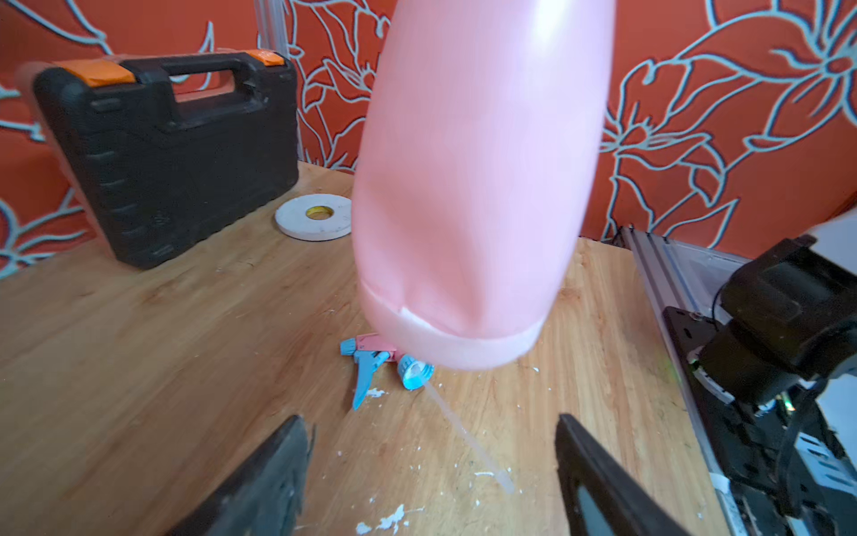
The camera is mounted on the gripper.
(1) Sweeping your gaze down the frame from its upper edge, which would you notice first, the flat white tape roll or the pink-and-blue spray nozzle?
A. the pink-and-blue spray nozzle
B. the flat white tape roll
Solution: B.
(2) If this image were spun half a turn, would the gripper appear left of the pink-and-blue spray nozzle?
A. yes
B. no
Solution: A.
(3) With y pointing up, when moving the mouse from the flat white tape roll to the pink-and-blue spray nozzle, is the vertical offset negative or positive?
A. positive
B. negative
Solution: B.
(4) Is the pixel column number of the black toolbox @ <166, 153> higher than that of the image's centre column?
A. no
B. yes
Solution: A.
